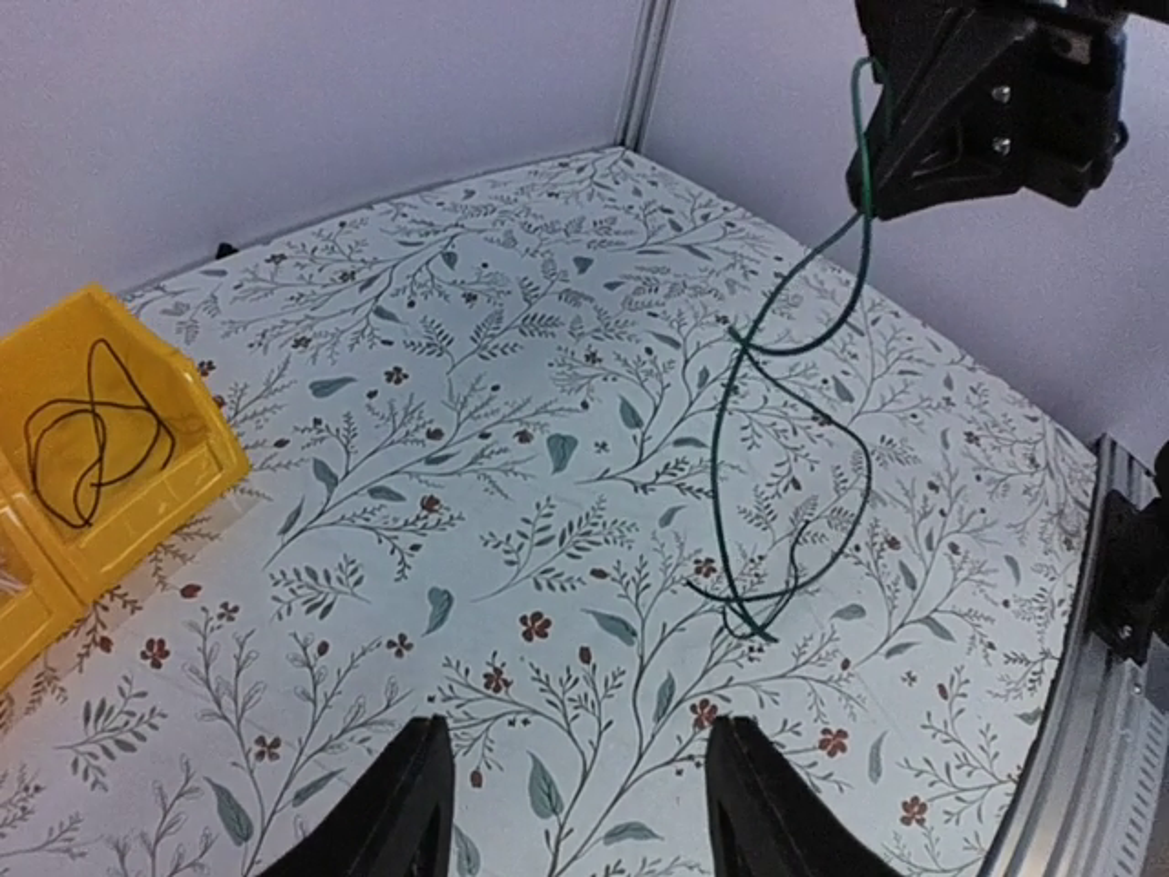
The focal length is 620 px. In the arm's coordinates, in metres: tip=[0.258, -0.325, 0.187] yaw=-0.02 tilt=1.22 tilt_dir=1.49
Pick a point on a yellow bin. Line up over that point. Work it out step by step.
Yellow bin: pixel (119, 446)
Going straight down, the gripper lands at: (500, 848)
Gap right in the image ≈ -0.264 m
Gap up in the image ≈ 0.188 m
Image right, in the arm's axes = (cos(yaw), sin(yaw)) = (cos(-0.02), sin(-0.02)) = (1.000, -0.020)
Image up, in the arm's axes = (-sin(yaw), cos(yaw)) = (0.020, 1.000)
Move = gap right × image right + gap up × image up = -0.264 × (1.000, -0.020) + 0.188 × (0.020, 1.000) = (-0.260, 0.193) m
Target = tip + move = (0.258, -0.325) + (-0.260, 0.193) = (-0.002, -0.132) m
Length of the move = √((-0.260)² + 0.193²) = 0.324 m
Lined up before the move (within 0.02 m)? 0.324 ≥ 0.02, so no
